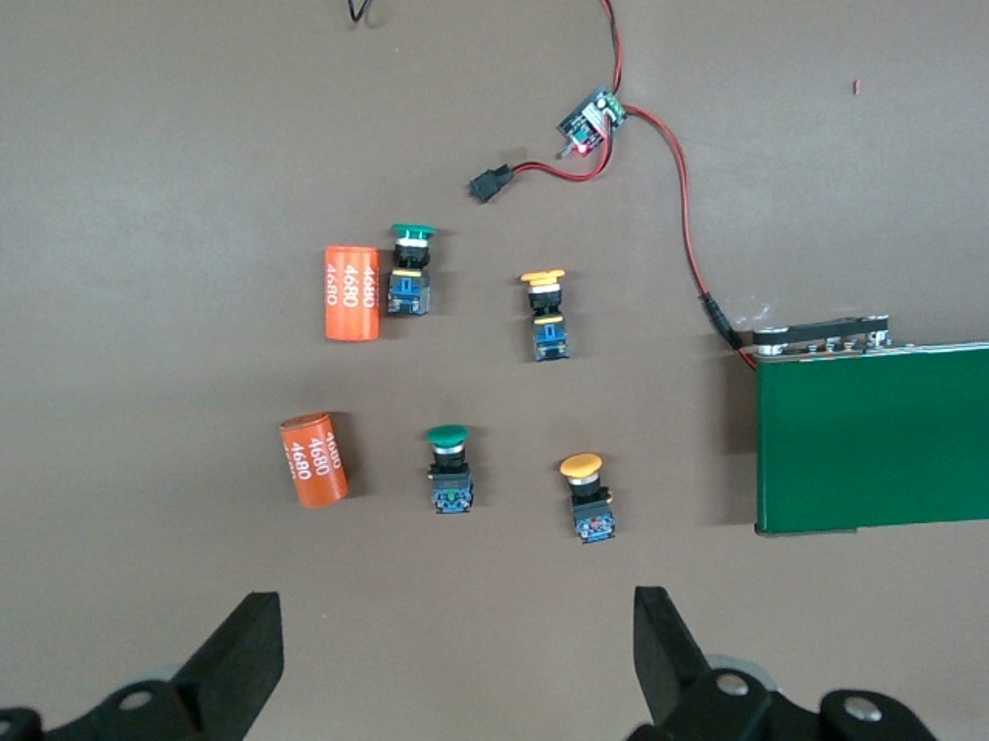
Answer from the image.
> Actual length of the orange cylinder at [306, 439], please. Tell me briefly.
Best guess, 8.4 cm.
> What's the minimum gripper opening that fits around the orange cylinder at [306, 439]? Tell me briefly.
I'd put it at 4.7 cm.
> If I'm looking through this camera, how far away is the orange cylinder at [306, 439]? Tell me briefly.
54.1 cm.
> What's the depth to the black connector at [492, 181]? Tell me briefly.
I'd say 52.1 cm.
